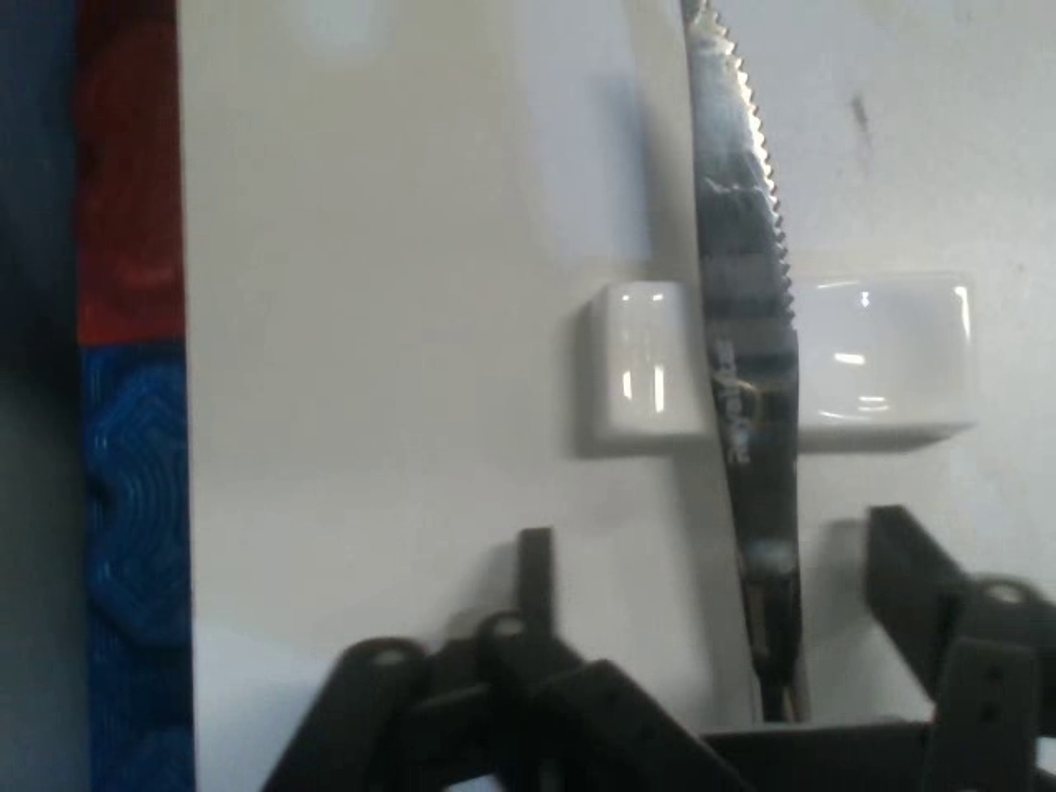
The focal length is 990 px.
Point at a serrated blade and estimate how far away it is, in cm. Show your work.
Location: (749, 337)
Edges: (709, 363), (798, 352)
Apparent size = √((798 − 709)² + (363 − 352)²) = 90 px
True size ≈ 1.7 cm
Depth = focal length × true size ÷ apparent size = 990 × 1.7 ÷ 90 = 18.7 cm
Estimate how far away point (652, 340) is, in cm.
20.1
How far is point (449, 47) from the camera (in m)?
0.225
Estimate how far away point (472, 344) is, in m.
0.216
